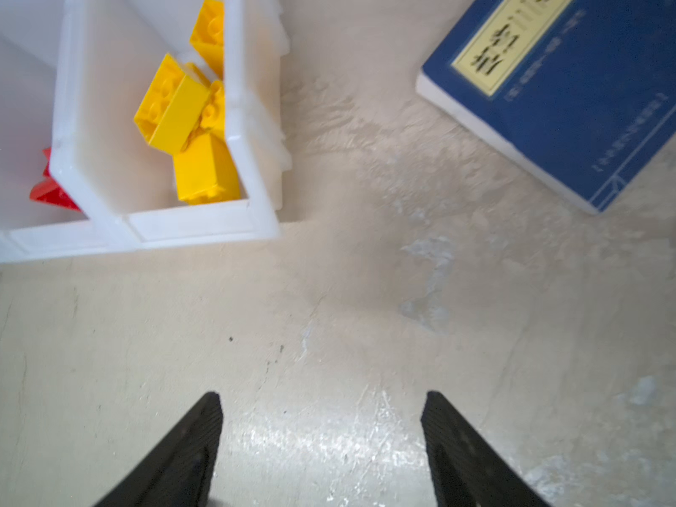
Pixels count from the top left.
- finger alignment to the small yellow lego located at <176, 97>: Left by 9cm and up by 9cm
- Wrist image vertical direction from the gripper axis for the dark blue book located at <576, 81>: Up
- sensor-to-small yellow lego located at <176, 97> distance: 17cm
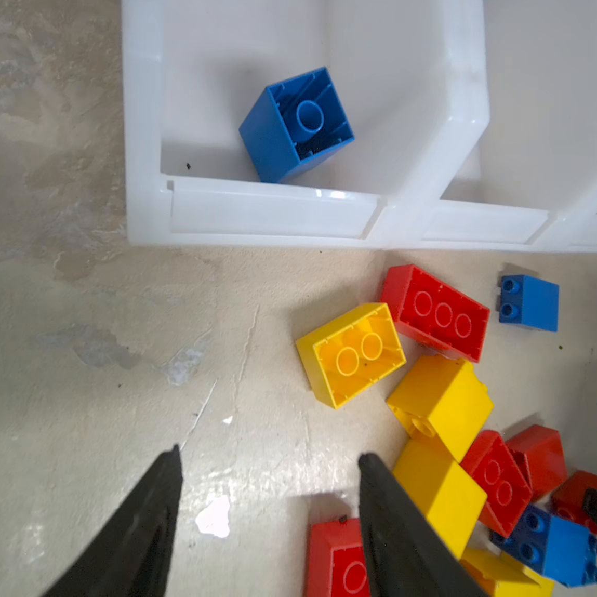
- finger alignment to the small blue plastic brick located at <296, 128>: Right by 1cm and up by 7cm
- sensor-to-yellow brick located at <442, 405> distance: 18cm
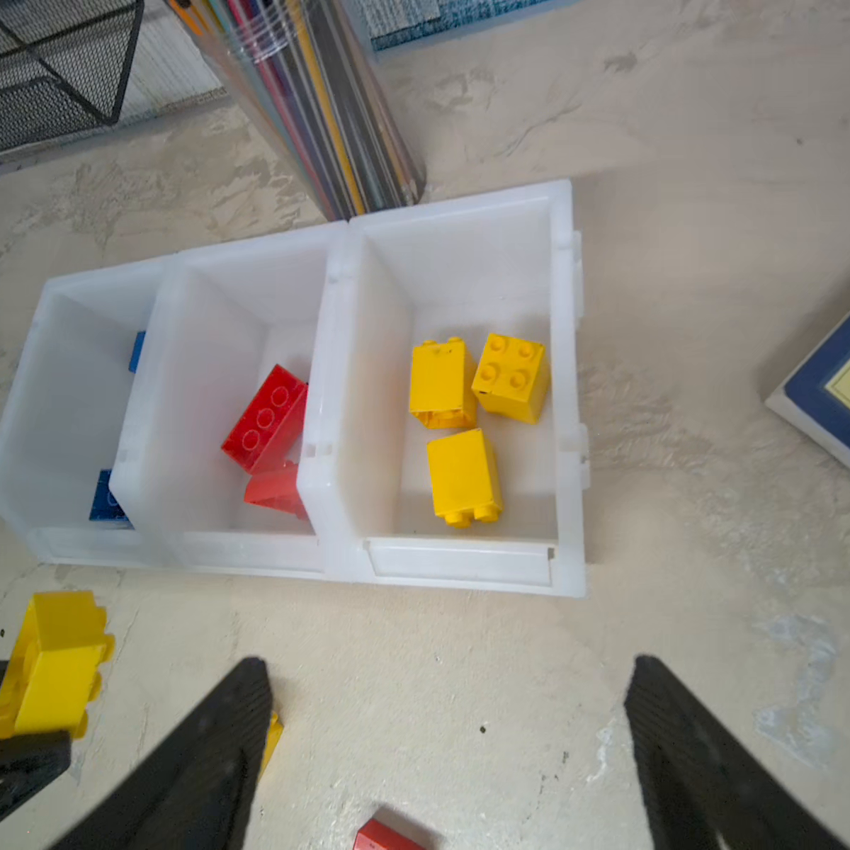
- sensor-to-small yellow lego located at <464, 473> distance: 25cm
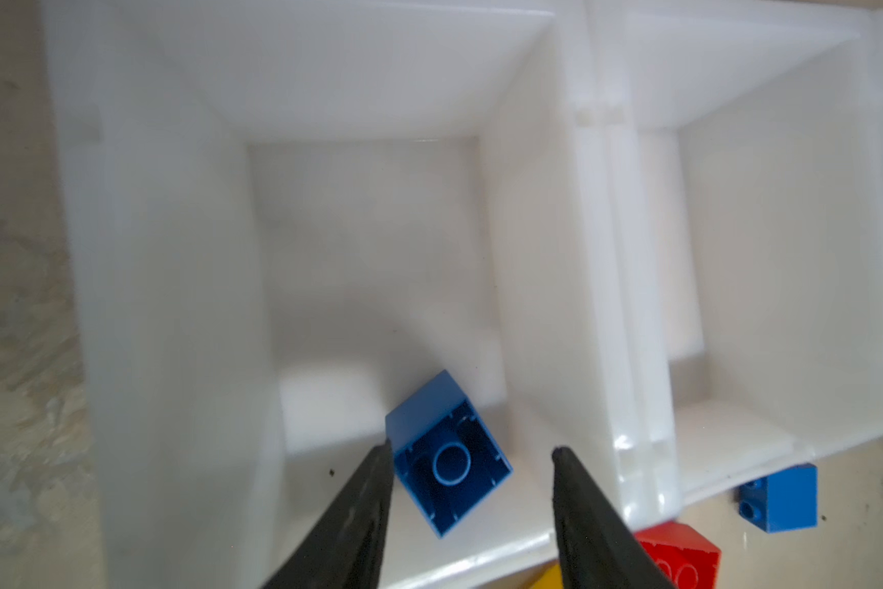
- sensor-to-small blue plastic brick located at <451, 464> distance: 12cm
